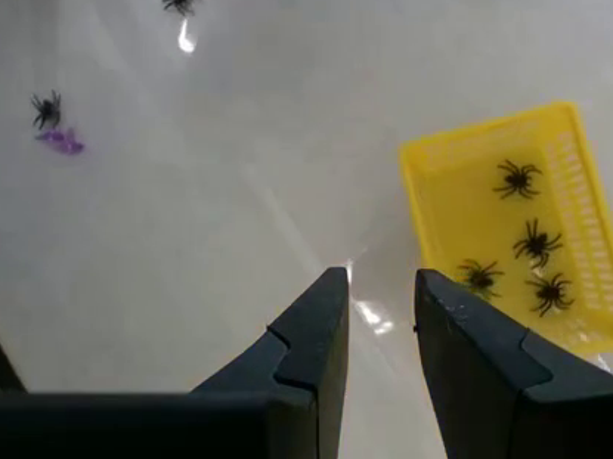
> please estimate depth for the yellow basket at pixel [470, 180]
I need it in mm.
337 millimeters
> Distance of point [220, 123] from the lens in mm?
386 millimeters
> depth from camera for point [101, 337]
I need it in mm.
401 millimeters
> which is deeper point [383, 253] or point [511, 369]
point [383, 253]
